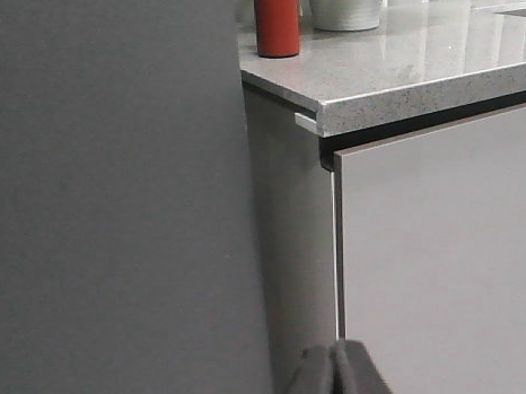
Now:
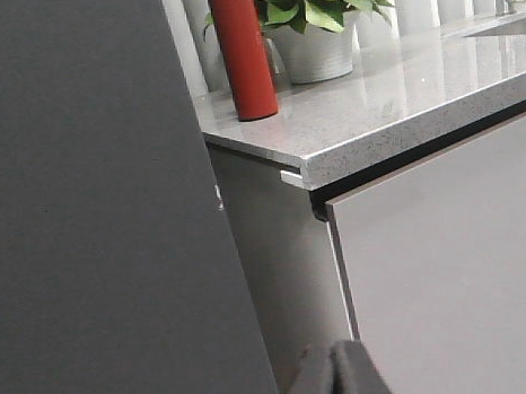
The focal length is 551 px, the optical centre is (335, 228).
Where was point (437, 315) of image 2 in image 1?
[421, 282]
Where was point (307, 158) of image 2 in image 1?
[325, 104]
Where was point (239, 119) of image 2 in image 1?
[259, 54]
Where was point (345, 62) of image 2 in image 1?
[373, 16]
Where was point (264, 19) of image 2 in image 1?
out of view
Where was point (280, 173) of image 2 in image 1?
[294, 114]
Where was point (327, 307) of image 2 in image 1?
[317, 256]
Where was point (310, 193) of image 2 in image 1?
[321, 140]
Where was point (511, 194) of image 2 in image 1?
[514, 177]
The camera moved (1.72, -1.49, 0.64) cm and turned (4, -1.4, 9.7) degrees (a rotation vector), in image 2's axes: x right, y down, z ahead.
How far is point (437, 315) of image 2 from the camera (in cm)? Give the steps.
Match in image 1: (421, 282)
Lens distortion: small
Without the rotation = (421, 282) rotated by (-4, 1.4, -9.7) degrees = (447, 305)
Shift in x = 447 - 437 = 10 px
Pixels from centre = 447 - 335 = 112 px
Depth = (focal length · move right - pixels from centre · move ahead) / shift = (551 · 1.72 - 112 · 0.64) / 10 = (947.72 - 71.68) / 10 = 876.04 / 10 = 87.6 cm
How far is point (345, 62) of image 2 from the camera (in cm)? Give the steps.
Match in image 1: (373, 16)
Lens distortion: small
Without the rotation = (373, 16) rotated by (-4, 1.4, -9.7) degrees = (353, 54)
Shift in x = 353 - 345 = 8 px, too small to triangulate
Estimated depth ≈ 118.2 cm
